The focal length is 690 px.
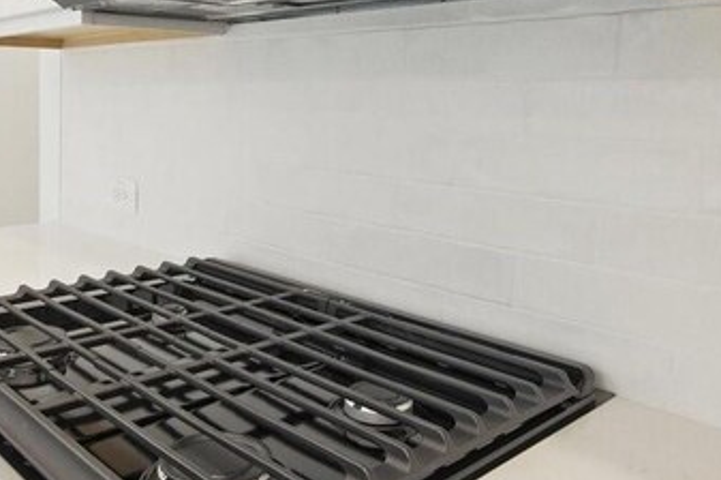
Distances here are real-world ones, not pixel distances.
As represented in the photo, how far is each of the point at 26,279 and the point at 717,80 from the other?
107 centimetres

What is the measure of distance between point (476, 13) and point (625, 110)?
0.73 feet

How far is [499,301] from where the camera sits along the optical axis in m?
0.91

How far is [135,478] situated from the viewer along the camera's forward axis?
604 mm

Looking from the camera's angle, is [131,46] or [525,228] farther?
[131,46]

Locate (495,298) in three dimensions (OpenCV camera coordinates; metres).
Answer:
(0.17, 0.07, 0.91)

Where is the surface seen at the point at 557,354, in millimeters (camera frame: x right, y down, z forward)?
(231, 135, 867)

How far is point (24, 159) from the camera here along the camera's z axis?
2.91 metres

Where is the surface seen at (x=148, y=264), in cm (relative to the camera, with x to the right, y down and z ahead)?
(-42, 5, 133)

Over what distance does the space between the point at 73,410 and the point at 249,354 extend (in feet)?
0.66

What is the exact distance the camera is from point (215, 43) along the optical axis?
1236mm

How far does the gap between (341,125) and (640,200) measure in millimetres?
447

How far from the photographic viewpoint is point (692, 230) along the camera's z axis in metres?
0.76

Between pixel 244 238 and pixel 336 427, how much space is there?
24.5 inches

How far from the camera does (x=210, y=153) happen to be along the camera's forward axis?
4.17 ft

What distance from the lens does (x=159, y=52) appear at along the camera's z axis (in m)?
1.35

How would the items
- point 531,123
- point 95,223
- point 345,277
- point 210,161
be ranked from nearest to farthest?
point 531,123, point 345,277, point 210,161, point 95,223

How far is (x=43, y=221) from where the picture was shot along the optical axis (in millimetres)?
1715

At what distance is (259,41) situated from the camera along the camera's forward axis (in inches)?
45.6

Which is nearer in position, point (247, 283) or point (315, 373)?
point (315, 373)

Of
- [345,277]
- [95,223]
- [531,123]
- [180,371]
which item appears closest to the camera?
[180,371]

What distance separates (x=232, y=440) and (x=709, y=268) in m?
0.51

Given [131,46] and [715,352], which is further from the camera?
[131,46]
